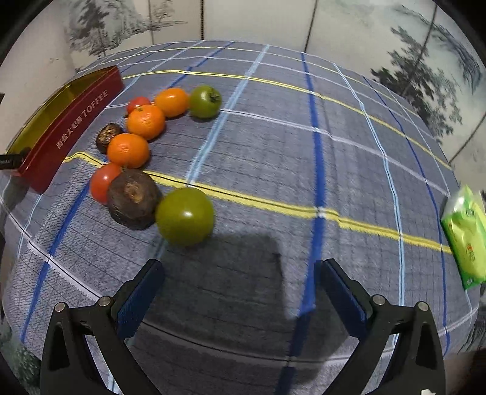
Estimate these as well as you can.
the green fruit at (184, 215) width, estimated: 3.4 cm.
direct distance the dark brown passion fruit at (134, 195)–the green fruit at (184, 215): 4.1 cm.
